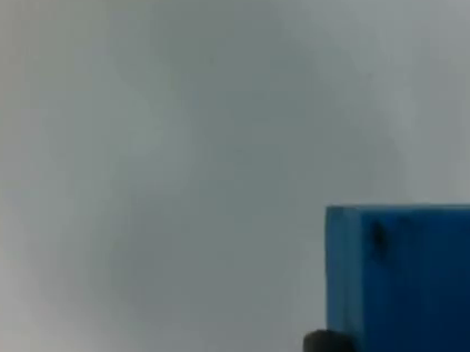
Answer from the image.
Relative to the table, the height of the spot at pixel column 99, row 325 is 0.0 inches.
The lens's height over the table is 9.2 inches.
